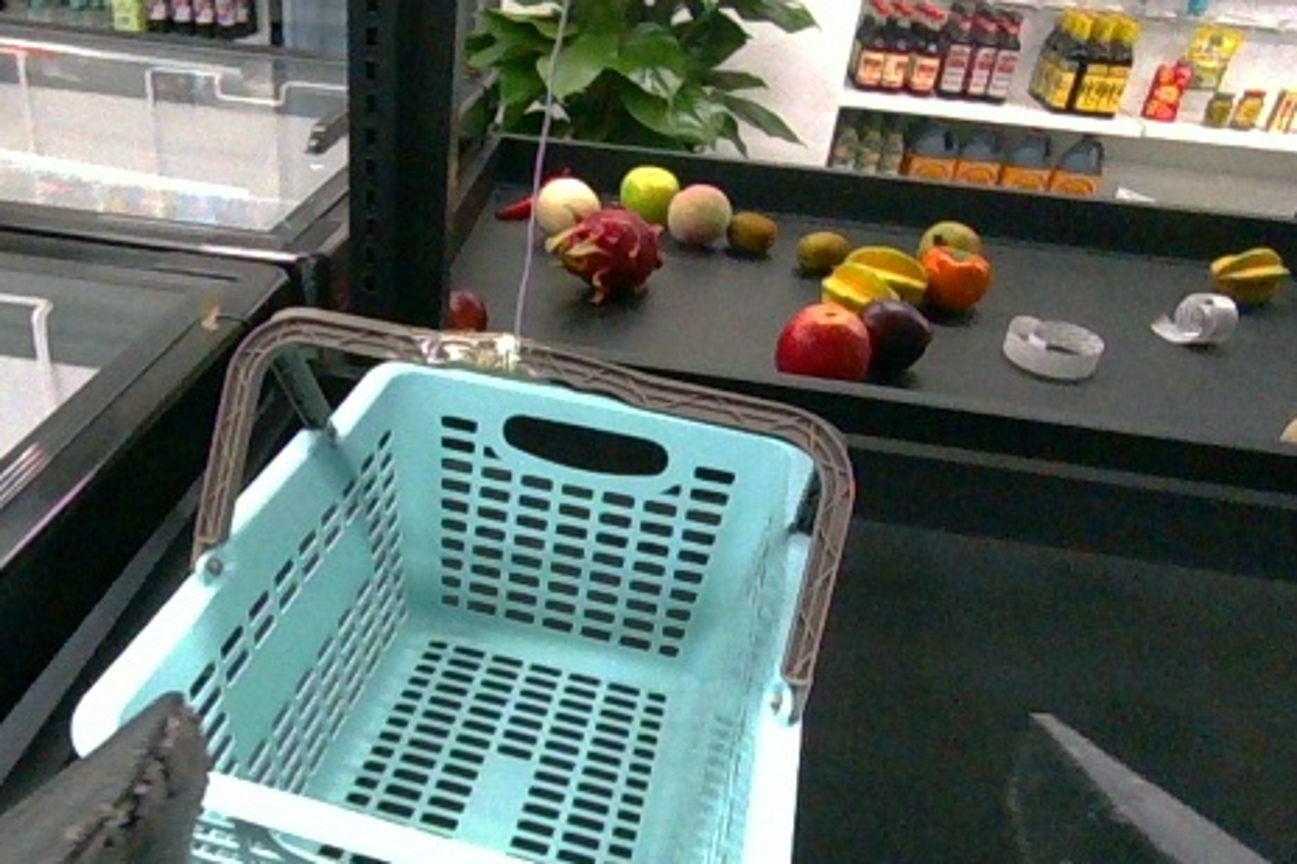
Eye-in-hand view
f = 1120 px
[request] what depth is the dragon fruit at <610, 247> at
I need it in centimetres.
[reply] 129.0 cm
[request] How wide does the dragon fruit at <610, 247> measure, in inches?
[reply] 4.0 in
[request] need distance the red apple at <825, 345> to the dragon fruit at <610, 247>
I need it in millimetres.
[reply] 288 mm
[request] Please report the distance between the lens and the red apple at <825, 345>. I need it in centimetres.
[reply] 114.3 cm
